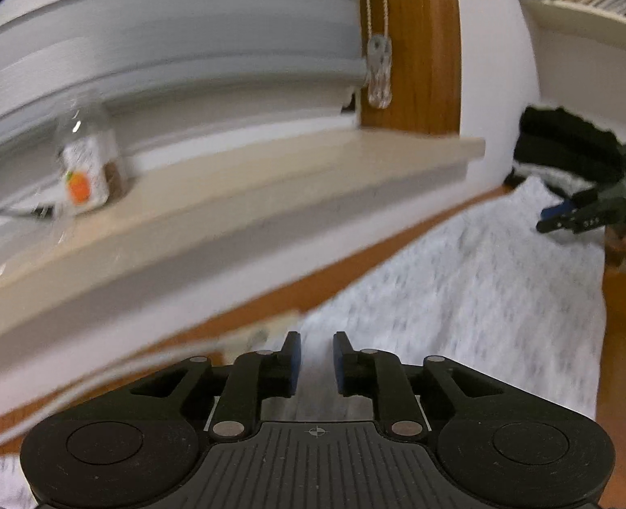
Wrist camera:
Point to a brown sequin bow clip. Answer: not in view
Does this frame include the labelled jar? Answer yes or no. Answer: yes
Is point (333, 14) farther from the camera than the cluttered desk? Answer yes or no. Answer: not in the image
